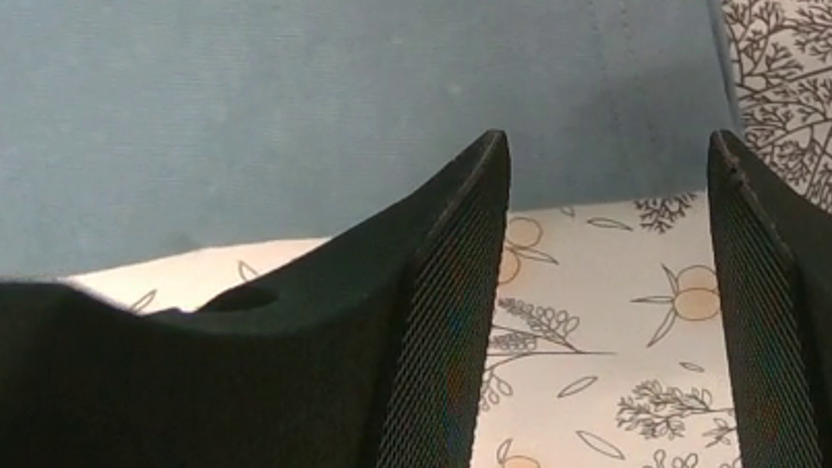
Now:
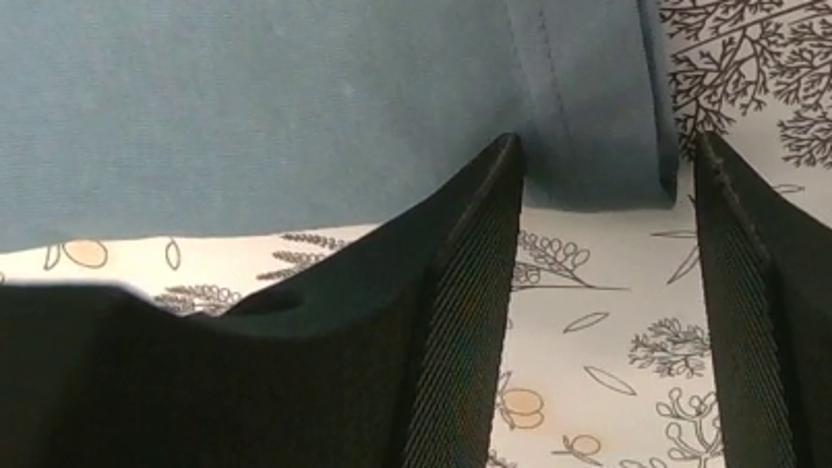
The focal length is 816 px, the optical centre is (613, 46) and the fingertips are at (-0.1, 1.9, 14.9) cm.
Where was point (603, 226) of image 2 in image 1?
[591, 292]
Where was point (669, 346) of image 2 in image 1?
[652, 408]
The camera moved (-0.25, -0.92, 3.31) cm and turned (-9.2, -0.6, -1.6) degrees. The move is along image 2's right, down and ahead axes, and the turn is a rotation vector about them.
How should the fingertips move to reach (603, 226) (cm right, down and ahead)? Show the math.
Match in image 1: (591, 292)
Lens distortion: small
With the camera's turn undone = (591, 292) rotated by (9.2, 0.6, 1.6) degrees = (595, 154)
Shift in y = 154 - 226 = -72 px
Pixels from centre = 154 - 46 = 108 px
Depth = (focal length × move down - pixels from centre × move ahead) / shift = (816 × (-0.92) - 108 × 3.31) / (-72) = (-750.72 - 357.48) / (-72) = -1108.2 / (-72) = 15.4 cm
Right of the camera = (x - centre x) × depth / focal length = (603 - 613) × 15.4 / 816 = -0.2 cm
Down from the camera = (y - centre y) × depth / focal length = (226 - 46) × 15.4 / 816 = 3.4 cm
Offset = (right, down, depth) - fingertips = (-0.2, 3.4, 15.4) - (-0.1, 1.9, 14.9) = (-0.1, 1.5, 0.5) cm
Between the fingers? maybe
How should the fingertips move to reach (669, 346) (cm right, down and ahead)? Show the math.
Match in image 1: (652, 408)
Lens distortion: small
With the camera's turn undone = (652, 408) rotated by (9.2, 0.6, 1.6) degrees = (650, 262)
Shift in y = 262 - 346 = -84 px
Pixels from centre = 262 - 46 = 216 px
Depth = (focal length × move down - pixels from centre × move ahead) / shift = (816 × (-0.92) - 216 × 3.31) / (-84) = (-750.72 - 714.96) / (-84) = -1465.68 / (-84) = 17.4 cm
Right of the camera = (x - centre x) × depth / focal length = (669 - 613) × 17.4 / 816 = 1.2 cm
Down from the camera = (y - centre y) × depth / focal length = (346 - 46) × 17.4 / 816 = 6.4 cm
Offset = (right, down, depth) - fingertips = (1.2, 6.4, 17.4) - (-0.1, 1.9, 14.9) = (1.3, 4.5, 2.5) cm
Between the fingers? no
